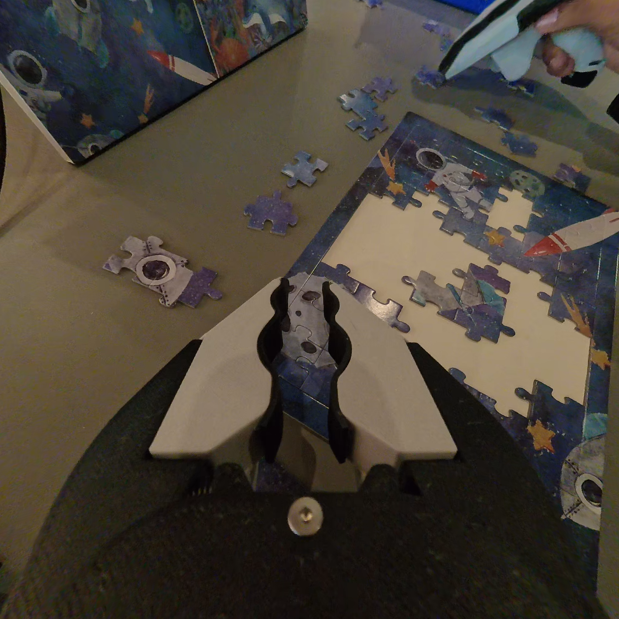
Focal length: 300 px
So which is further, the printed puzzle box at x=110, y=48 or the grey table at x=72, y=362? The printed puzzle box.
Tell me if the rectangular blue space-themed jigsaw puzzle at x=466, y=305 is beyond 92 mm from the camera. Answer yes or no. Yes.
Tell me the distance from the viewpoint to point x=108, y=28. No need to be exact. ~196 mm.
